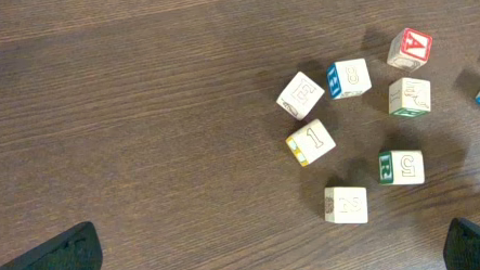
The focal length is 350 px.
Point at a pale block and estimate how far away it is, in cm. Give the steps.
Position in the image: (345, 197)
Edges: (325, 204), (366, 204)
Span in pixels = 366 - 325 = 41 px
Real span ~ 3.6 cm
Distance = focal length * real span / span in pixels = 350 * 3.6 / 41 = 30.7 cm
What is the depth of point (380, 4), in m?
0.40
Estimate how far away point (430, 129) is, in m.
0.37
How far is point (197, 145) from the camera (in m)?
0.33
